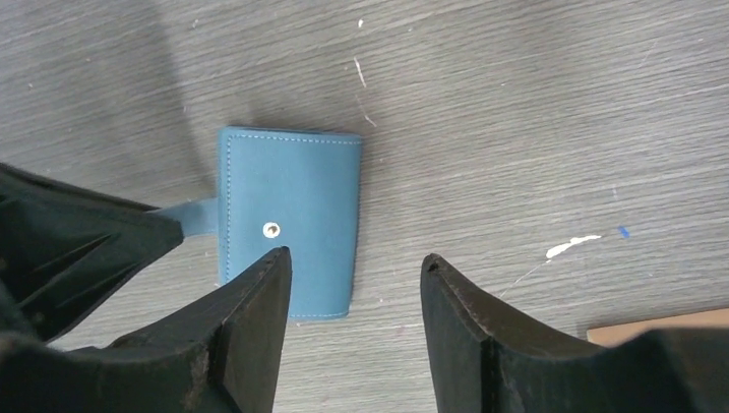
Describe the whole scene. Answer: A flat blue item with stitched edges and a small round snap lies on a grey wood-grain surface marked with a few white and blue specks. Black gripper fingers reach in from the bottom, and another dark, blurry object at the left is next to a blue strap sticking out from the item. Part of a flat tan object shows at the lower right edge.
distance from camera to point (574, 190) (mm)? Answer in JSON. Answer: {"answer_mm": 234}
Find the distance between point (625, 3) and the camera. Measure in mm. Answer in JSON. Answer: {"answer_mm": 211}
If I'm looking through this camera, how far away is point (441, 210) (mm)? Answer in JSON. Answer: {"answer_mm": 247}
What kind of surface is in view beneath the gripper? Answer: A greyish wood-grain surface
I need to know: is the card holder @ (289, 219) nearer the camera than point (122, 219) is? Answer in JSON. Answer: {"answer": false}
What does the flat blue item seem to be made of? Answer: It seems to be made of leather or a leather-like material, with stitching along its edges.
